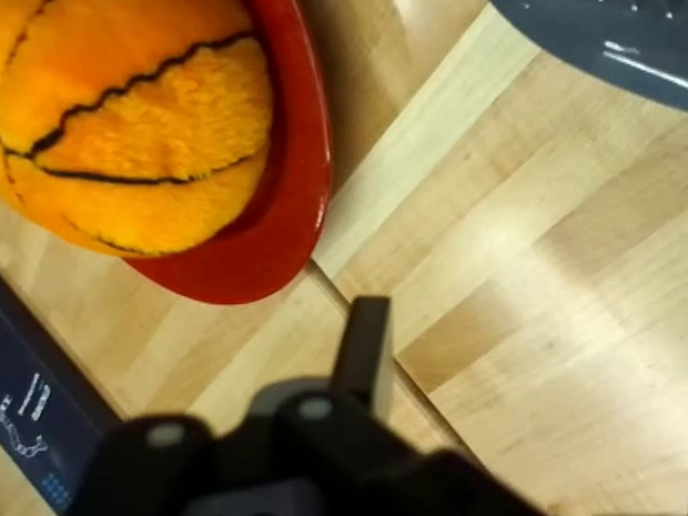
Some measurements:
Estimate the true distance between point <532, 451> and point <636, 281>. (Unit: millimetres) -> 121
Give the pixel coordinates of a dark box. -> <23, 384>
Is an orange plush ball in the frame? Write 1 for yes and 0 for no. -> 1
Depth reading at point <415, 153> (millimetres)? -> 349
